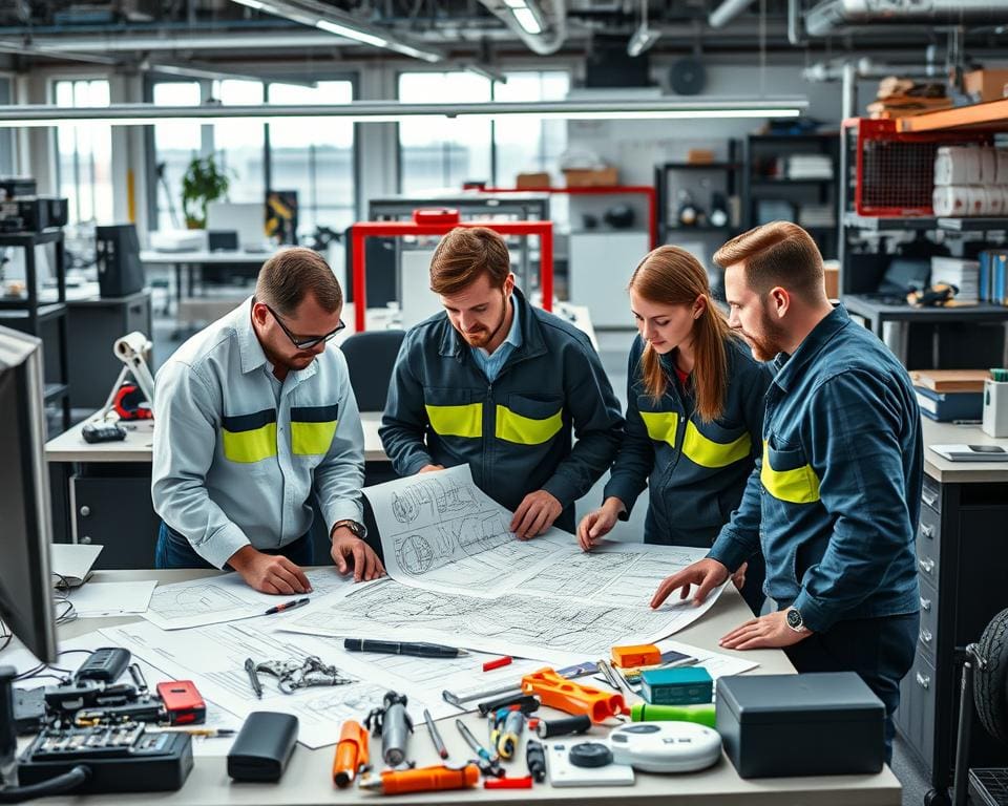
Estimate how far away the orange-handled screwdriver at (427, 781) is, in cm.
137.5
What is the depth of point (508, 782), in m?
1.38
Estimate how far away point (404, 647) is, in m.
1.77
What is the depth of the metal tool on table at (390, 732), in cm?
149.4
